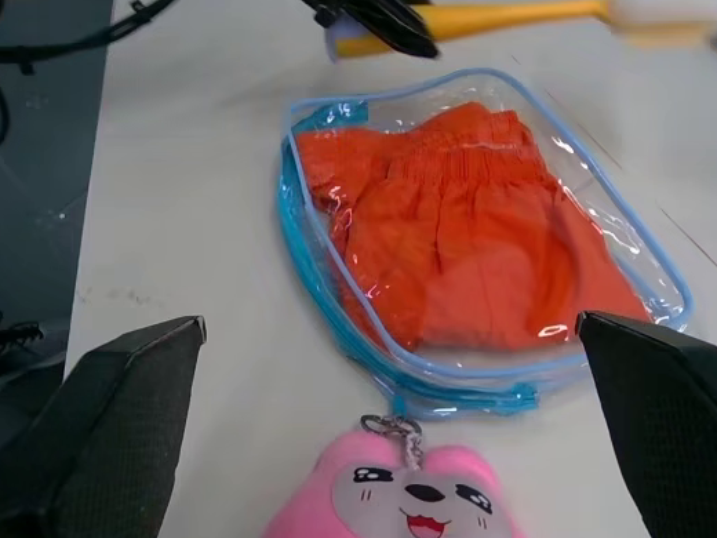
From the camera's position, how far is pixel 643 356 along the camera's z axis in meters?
0.079

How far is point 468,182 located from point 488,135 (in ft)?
0.153

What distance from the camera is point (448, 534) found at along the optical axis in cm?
16.7

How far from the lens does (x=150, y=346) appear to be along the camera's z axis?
8.0cm

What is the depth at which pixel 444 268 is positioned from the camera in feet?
0.935

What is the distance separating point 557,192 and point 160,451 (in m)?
0.296

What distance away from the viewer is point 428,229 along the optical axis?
0.303m

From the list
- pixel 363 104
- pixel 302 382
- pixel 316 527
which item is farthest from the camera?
pixel 363 104

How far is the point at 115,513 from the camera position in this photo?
64mm

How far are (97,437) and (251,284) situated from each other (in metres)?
0.248

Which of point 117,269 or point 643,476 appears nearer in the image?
point 643,476

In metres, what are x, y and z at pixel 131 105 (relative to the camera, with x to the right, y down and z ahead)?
(-0.178, -0.128, 0.433)

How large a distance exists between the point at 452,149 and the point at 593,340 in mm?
260

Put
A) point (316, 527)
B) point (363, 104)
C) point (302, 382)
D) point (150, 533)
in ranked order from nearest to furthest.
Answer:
point (150, 533)
point (316, 527)
point (302, 382)
point (363, 104)

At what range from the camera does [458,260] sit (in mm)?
289

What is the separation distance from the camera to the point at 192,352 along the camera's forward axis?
9.9 cm

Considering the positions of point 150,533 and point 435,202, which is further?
point 435,202

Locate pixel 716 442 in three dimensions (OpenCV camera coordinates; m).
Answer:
(0.042, 0.021, 0.062)

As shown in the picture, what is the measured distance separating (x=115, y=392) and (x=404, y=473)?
148 mm

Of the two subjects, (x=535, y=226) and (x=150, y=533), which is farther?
(x=535, y=226)

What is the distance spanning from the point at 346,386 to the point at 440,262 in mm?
81

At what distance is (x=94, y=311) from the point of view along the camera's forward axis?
29.3 cm

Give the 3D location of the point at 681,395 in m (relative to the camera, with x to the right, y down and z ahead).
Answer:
(0.042, 0.016, 0.069)
